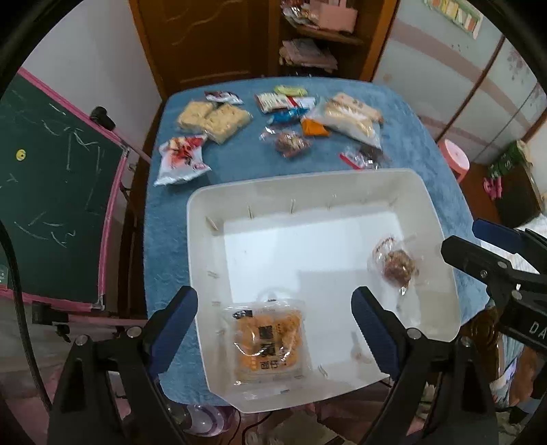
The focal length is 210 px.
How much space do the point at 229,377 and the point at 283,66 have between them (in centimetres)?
153.3

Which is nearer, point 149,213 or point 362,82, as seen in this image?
point 149,213

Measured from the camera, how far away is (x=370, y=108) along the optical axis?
0.395 m

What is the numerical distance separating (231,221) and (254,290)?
0.102 metres

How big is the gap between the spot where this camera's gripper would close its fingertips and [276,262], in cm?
15.7

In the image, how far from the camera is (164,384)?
0.218 metres

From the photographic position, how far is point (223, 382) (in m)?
0.188

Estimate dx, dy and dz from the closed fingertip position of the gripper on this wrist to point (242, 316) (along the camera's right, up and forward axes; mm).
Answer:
(-34, -63, 101)

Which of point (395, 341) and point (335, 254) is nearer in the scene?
point (395, 341)

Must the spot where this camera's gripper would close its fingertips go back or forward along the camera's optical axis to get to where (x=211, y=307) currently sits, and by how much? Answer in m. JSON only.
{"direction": "forward", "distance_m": 0.098}

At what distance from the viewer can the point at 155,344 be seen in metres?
0.065

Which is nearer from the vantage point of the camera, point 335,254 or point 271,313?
point 271,313

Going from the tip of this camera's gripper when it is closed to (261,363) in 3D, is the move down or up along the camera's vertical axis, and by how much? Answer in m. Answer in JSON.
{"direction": "down", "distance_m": 0.116}

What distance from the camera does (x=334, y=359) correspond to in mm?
241

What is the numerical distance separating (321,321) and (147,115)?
1573mm

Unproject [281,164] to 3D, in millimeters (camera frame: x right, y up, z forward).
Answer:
(17, 115, 343)

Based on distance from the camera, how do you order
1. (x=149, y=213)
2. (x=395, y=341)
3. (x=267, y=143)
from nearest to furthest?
(x=395, y=341)
(x=149, y=213)
(x=267, y=143)

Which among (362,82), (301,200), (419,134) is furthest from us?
(362,82)

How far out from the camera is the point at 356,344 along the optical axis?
0.813 feet

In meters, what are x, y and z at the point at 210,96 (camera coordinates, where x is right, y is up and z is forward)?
(-0.131, 0.292, 0.369)

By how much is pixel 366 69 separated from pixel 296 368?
3.529 ft

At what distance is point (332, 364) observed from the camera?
0.237 meters

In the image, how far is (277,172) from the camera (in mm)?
337

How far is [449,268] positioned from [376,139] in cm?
26.2

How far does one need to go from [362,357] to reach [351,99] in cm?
52.2

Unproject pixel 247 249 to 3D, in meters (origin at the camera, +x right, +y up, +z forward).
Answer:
(-0.035, -0.024, 0.292)

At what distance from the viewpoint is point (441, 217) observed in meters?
0.319
